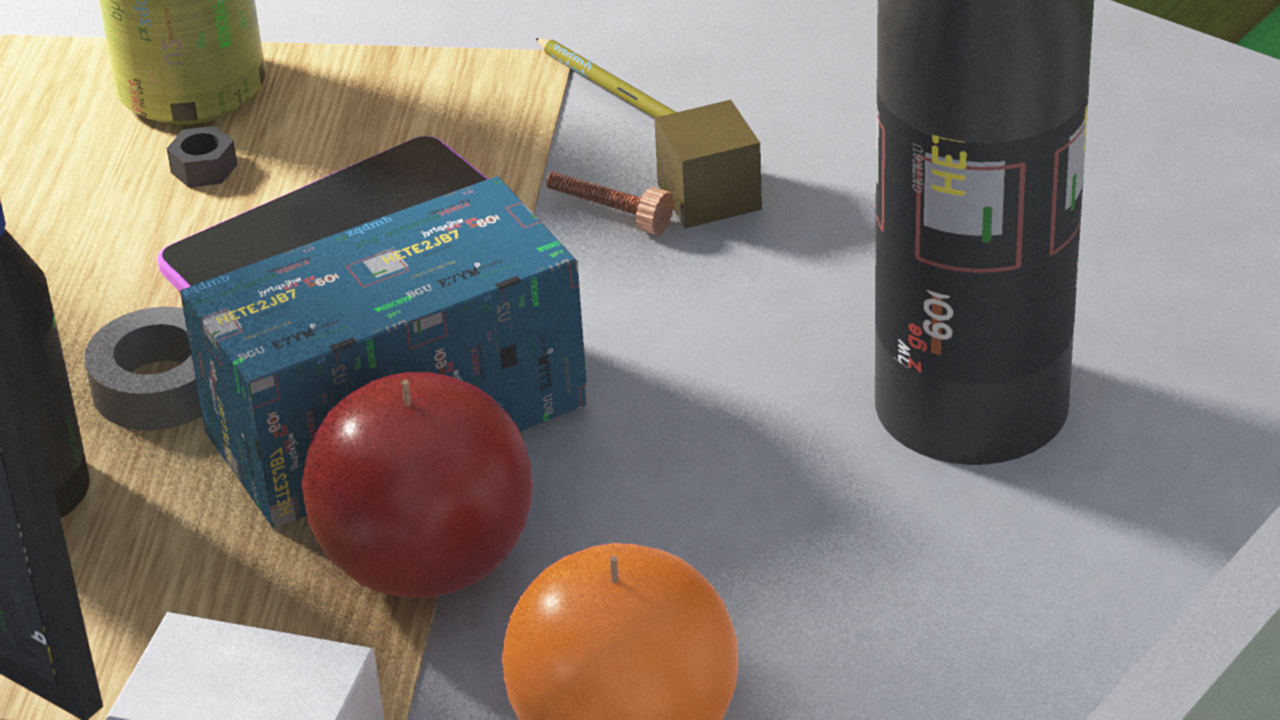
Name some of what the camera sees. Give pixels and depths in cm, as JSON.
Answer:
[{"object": "nut", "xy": [202, 156], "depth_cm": 127.8}]

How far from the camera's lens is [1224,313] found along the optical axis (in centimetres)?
118.6

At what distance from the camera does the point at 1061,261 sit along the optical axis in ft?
3.528

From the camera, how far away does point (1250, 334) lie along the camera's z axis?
3.853 feet

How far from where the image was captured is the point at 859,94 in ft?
4.327

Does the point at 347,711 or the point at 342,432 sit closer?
the point at 347,711

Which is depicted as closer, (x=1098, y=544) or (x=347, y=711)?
(x=347, y=711)

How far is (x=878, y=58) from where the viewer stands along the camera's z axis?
3.428 ft

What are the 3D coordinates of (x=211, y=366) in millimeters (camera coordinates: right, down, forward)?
(-161, 2, 1105)

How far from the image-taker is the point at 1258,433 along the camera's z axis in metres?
1.128

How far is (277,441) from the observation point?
108.5cm

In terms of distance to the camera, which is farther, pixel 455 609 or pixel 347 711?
pixel 455 609

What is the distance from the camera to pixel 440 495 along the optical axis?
102.6cm

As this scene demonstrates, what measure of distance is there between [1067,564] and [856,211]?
9.13 inches

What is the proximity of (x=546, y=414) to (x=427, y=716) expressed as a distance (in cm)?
16.1

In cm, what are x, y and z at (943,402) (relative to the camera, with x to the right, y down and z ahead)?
(11.4, 1.6, 110.5)

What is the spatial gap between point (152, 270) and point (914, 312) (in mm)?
344

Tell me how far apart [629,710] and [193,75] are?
1.511 ft
